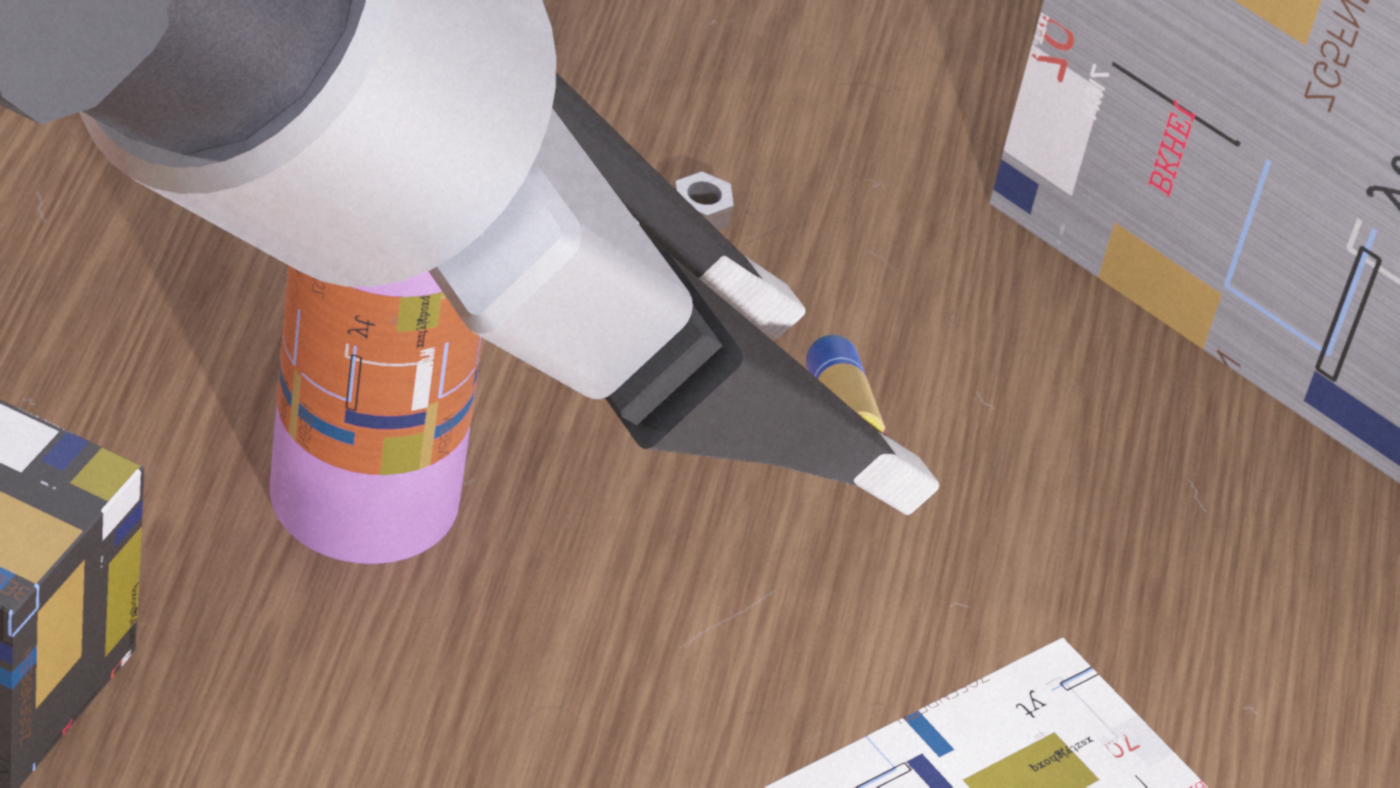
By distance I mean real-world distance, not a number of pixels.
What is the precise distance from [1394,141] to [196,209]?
67.2 centimetres

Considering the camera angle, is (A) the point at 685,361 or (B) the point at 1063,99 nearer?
(A) the point at 685,361

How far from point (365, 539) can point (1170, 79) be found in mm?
310

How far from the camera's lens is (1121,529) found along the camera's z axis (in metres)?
1.169

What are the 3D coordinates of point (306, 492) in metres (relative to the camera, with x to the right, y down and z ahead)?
(-0.121, 0.030, 1.097)

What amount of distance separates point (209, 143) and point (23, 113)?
0.192ft

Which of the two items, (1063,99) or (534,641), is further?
(1063,99)

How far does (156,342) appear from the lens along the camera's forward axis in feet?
3.825

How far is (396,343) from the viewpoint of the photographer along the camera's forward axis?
1.044 metres

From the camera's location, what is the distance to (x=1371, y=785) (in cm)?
110.6

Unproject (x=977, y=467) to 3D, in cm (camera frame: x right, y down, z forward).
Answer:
(9.1, 2.4, 117.9)

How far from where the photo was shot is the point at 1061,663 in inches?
44.21

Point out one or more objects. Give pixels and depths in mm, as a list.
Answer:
- nut (710,196): 1249 mm

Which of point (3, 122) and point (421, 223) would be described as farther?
point (3, 122)

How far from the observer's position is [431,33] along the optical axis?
0.522 meters

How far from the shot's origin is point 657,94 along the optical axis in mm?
1291

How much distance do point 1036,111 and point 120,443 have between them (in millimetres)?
336

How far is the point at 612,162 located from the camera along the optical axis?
641 mm
